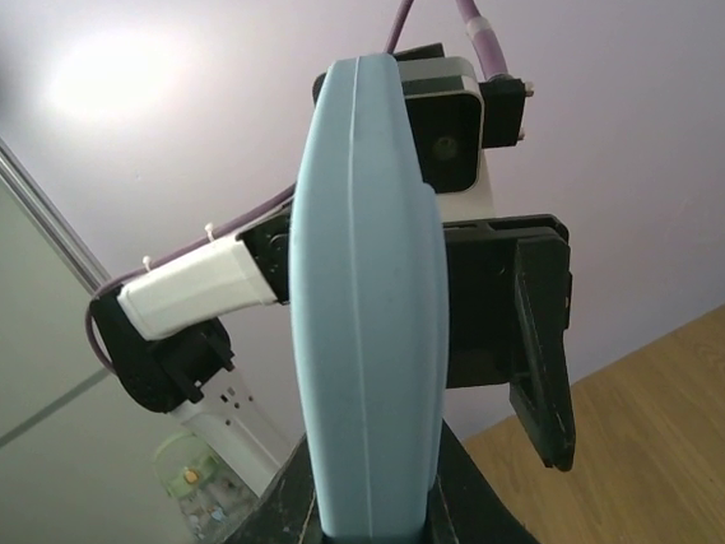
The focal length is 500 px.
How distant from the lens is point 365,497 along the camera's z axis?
6.5cm

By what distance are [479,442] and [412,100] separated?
67.7cm

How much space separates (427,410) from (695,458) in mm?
564

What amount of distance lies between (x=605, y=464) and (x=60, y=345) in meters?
0.88

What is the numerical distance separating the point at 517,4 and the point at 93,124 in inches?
24.47

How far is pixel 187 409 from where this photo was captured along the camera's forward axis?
18.45 inches

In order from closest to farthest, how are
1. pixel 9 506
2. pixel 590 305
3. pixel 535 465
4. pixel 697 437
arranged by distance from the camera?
pixel 697 437, pixel 535 465, pixel 590 305, pixel 9 506

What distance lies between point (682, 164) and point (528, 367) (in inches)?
25.95

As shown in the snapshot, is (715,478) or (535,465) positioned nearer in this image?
(715,478)

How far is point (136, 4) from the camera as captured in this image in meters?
0.69

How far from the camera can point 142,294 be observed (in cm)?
41.8

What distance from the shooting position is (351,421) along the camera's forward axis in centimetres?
6.2

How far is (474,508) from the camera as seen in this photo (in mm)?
59

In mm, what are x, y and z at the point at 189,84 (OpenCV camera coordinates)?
(-246, -266, 711)

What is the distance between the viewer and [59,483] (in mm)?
962

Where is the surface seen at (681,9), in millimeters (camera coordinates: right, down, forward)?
(407, -335, 621)

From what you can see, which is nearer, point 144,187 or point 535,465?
point 535,465

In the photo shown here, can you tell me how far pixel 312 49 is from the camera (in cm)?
68.1

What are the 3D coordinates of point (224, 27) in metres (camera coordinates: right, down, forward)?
(-0.189, -0.336, 0.685)

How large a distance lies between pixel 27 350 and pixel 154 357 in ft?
1.98

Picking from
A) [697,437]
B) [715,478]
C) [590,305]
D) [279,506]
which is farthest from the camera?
[590,305]

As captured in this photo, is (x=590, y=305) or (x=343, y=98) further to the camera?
(x=590, y=305)

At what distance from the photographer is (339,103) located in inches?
2.83
